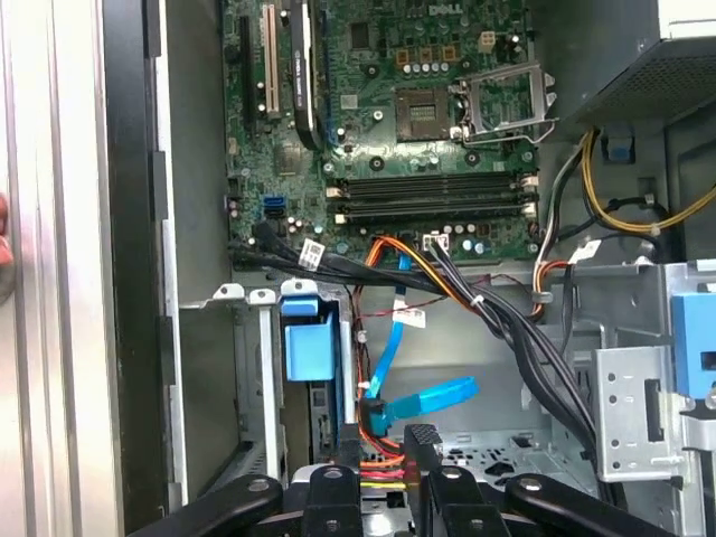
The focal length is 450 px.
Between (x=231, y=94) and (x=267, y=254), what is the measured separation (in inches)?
5.79

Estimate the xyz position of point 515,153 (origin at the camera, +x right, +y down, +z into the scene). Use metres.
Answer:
(0.125, -0.094, 0.347)

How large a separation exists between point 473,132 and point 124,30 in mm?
245

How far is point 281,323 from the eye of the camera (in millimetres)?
214

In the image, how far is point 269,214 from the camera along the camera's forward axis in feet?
1.140

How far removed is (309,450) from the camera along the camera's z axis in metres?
0.215

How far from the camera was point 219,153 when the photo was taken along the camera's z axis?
0.343 meters

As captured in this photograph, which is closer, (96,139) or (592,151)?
(592,151)

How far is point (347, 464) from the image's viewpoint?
126 mm

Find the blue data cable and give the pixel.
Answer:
(431, 396)

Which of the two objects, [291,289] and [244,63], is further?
[244,63]

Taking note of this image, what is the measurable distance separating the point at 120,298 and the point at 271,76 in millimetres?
225

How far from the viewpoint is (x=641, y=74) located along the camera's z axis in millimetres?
242

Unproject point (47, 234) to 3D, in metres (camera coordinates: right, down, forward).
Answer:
(-0.266, -0.034, 0.380)

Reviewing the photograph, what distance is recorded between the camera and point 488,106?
348 millimetres

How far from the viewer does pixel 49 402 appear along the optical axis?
37.8 cm

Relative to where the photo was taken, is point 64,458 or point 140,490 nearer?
point 140,490

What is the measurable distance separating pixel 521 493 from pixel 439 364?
0.864 feet
